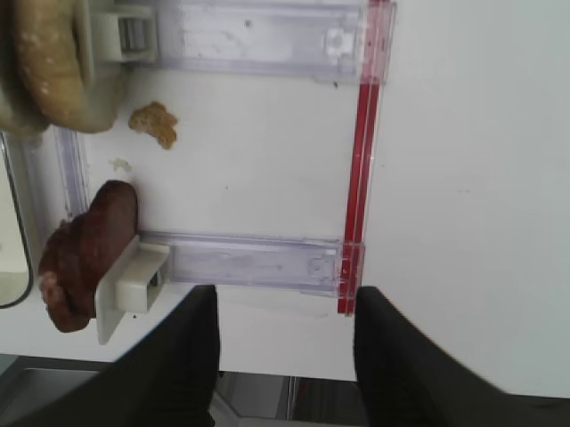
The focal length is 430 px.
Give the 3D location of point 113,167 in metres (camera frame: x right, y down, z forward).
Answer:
(-0.099, -0.018, 0.250)

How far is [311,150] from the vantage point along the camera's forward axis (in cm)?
23.9

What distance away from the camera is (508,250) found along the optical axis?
25.5 centimetres

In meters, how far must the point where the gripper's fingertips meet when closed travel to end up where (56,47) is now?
0.121

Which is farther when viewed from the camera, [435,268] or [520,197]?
[435,268]

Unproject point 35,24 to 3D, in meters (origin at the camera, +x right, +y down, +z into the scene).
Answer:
(-0.084, -0.059, 0.146)

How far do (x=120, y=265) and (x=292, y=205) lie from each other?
0.322ft

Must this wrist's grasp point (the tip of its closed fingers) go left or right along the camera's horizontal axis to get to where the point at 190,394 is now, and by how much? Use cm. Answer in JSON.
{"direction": "left", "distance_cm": 2.0}

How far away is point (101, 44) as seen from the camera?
0.177m

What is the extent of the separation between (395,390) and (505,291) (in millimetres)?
216

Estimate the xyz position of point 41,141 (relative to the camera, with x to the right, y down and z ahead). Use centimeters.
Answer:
(-13.8, -3.3, 24.7)

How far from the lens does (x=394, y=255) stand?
0.261 m

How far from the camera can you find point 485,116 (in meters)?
0.226

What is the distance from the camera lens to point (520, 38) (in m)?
0.211

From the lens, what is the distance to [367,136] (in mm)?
234

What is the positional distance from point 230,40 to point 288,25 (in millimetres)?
30

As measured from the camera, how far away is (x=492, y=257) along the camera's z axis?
10.14 inches

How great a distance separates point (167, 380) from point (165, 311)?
221 mm

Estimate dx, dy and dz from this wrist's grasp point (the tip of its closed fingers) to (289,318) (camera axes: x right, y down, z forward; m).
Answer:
(0.002, 0.044, 0.164)

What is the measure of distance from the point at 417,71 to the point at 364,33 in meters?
0.033

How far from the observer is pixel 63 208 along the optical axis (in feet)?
0.858

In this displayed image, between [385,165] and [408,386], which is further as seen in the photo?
[385,165]

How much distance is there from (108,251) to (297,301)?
0.120 metres

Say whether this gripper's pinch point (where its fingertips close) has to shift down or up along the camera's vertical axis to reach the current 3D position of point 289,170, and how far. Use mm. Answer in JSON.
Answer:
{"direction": "up", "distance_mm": 50}

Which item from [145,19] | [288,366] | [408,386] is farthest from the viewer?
[288,366]

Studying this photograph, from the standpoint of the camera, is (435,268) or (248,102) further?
(435,268)

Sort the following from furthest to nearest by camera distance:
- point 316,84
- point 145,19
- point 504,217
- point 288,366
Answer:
point 288,366, point 504,217, point 316,84, point 145,19
